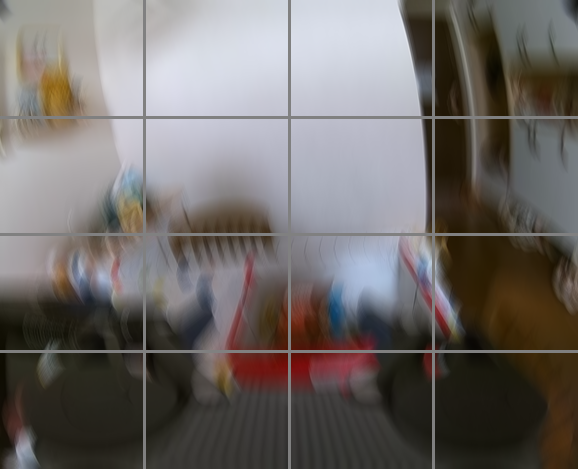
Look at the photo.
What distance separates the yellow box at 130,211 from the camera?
about 1.140 m
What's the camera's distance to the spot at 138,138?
about 1.222 m
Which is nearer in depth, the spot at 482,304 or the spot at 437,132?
the spot at 482,304
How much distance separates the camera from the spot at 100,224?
about 1.014 m
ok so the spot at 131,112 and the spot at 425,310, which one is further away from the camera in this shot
the spot at 131,112
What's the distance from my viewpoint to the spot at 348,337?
about 0.387 m
